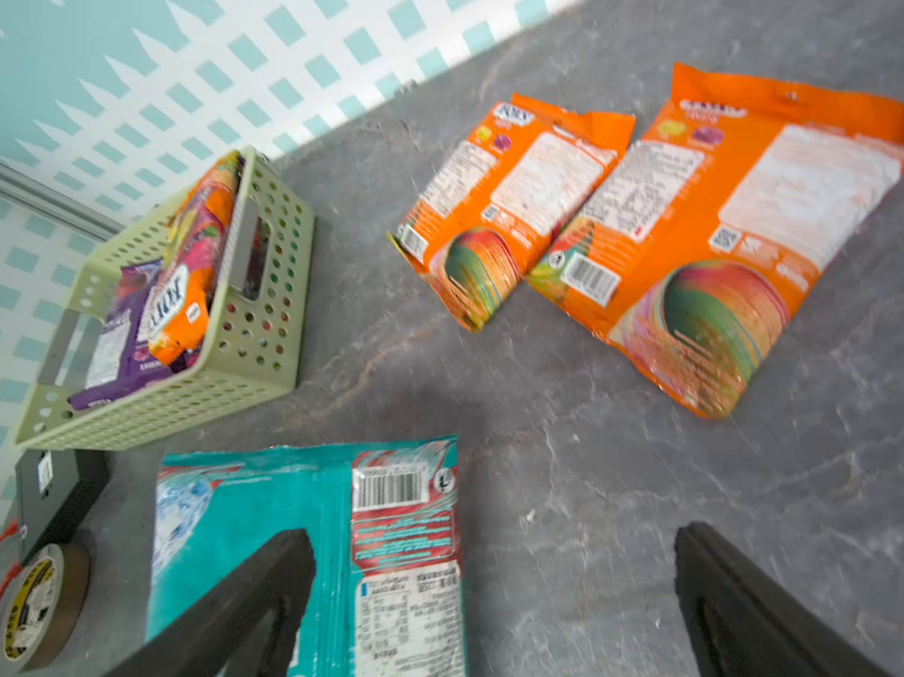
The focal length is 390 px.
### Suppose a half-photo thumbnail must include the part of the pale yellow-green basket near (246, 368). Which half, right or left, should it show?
left

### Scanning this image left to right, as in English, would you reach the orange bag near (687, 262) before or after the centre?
after

